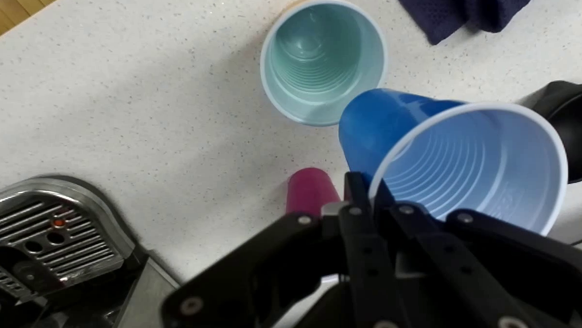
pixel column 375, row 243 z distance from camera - 10cm
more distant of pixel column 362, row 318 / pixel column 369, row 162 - pixel column 369, row 162
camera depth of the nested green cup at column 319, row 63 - 36cm
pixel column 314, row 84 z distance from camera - 33cm
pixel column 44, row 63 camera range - 36cm
